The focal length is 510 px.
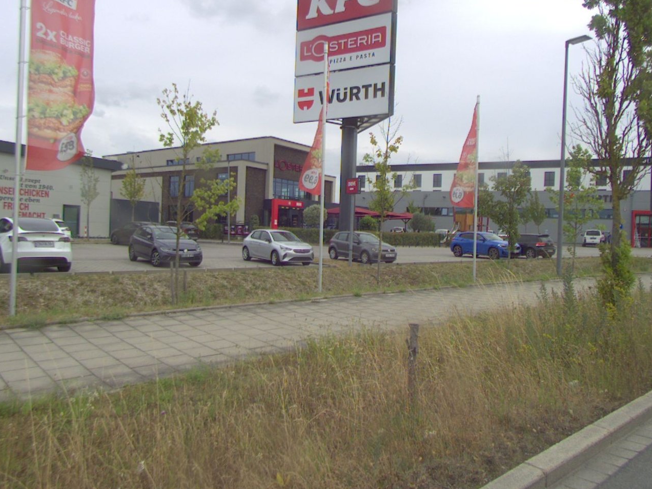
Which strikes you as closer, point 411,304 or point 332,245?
point 411,304

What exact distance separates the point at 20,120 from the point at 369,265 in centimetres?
1550

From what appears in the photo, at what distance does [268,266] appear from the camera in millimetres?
19341

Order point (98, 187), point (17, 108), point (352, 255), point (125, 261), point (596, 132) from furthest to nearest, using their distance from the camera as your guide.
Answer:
point (98, 187) > point (352, 255) > point (125, 261) > point (17, 108) > point (596, 132)

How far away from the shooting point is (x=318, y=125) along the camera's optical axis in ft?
50.5

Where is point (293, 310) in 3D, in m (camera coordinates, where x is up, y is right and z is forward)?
(-1.05, -0.53, 8.37)

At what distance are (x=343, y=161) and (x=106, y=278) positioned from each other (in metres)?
26.4

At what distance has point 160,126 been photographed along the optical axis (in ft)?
40.8

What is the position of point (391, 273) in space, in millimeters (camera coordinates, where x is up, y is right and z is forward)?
(-1192, 2724, 21543)

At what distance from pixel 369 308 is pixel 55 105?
715 cm

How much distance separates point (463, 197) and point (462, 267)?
19.0 feet

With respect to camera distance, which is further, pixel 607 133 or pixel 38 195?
pixel 38 195

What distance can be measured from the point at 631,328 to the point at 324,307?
4.53 metres

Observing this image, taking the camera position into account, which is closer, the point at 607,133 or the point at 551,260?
the point at 607,133

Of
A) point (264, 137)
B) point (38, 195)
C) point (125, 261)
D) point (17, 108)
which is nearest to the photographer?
point (17, 108)

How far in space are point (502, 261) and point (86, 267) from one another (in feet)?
65.7

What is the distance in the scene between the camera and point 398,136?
16.7 m

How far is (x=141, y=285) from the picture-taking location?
14.9 metres

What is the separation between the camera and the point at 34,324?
20.8 ft

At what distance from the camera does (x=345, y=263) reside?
72.3 feet

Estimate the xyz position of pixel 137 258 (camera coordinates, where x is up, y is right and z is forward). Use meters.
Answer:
(-0.56, -7.91, 21.03)

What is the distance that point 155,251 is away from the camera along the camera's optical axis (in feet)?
60.3

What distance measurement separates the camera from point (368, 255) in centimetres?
2362
